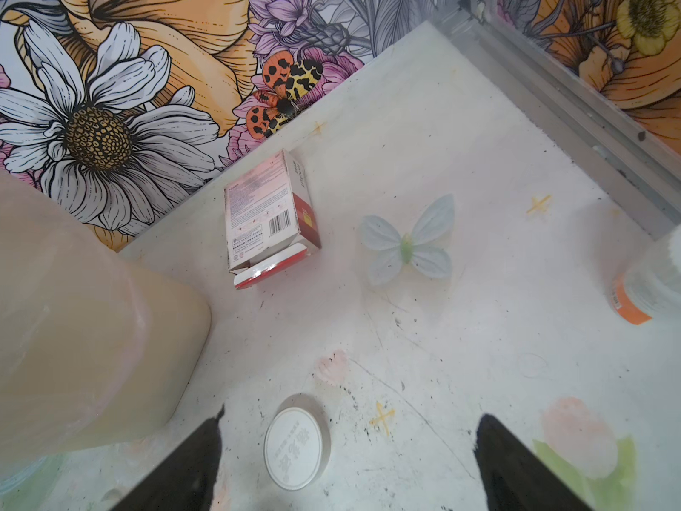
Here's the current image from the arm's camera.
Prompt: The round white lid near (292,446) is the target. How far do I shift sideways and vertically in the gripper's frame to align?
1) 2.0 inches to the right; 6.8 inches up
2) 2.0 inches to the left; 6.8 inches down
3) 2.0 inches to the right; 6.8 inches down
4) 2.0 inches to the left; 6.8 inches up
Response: 2

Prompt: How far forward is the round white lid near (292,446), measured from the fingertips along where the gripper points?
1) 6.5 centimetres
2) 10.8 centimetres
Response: 2

